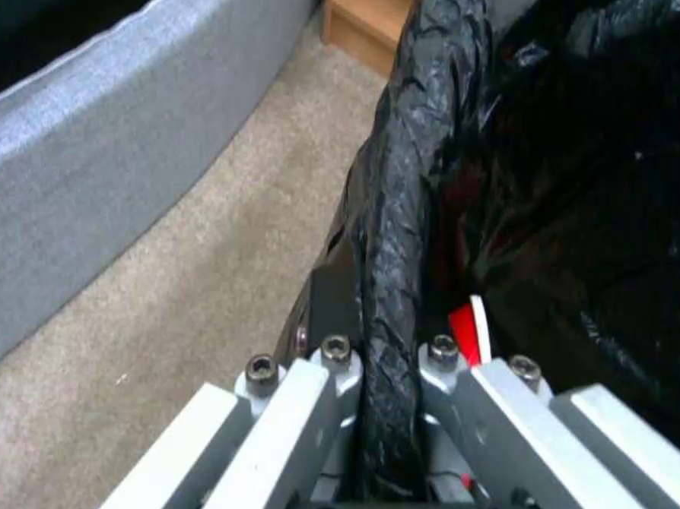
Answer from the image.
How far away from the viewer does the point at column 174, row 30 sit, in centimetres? ~38.7 centimetres
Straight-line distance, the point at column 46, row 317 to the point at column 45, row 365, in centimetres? ~4.1 centimetres
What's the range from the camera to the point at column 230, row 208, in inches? ~20.2 inches
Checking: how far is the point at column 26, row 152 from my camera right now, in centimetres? ~30.7 centimetres
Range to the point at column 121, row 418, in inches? ~15.1 inches
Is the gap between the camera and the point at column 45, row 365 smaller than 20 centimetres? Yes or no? no
